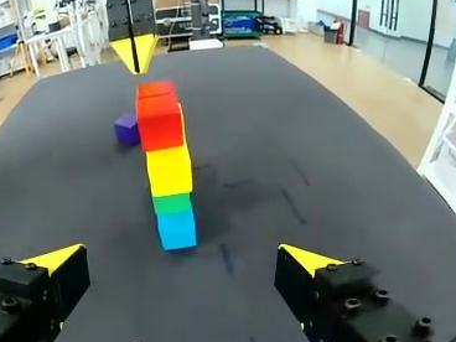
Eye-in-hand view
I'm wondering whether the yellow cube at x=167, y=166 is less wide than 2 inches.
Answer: Yes
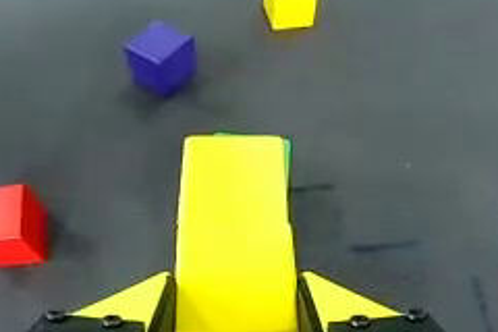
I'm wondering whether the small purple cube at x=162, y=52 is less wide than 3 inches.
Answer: Yes
